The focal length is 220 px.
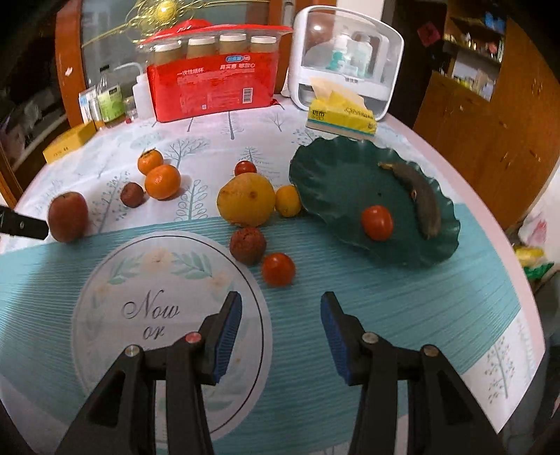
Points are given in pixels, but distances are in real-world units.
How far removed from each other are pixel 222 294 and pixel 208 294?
0.012m

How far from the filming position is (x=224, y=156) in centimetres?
29.3

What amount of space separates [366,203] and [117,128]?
0.616m

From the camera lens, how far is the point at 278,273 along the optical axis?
0.162m

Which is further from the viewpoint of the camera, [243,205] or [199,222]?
[199,222]

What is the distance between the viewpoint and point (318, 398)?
0.123 meters

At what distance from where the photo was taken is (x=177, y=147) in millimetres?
309

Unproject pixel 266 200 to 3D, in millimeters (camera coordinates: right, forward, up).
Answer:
(-13, 187, 36)

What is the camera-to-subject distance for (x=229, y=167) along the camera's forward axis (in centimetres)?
27.6

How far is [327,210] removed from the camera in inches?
8.53

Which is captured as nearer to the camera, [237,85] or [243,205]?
[243,205]

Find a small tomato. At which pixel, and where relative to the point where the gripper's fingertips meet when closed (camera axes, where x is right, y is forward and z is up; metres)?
(279, 268), offset (-0.002, 0.033, 0.015)

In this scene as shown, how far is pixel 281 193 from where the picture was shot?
0.209 meters

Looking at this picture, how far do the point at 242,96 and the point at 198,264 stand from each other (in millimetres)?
407

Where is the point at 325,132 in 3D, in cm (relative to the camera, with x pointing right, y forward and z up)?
(8.7, 37.4, 21.2)

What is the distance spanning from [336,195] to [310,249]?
0.086m

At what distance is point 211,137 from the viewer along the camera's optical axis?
1.087 feet

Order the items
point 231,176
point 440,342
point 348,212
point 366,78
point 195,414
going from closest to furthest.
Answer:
point 195,414 < point 440,342 < point 348,212 < point 231,176 < point 366,78
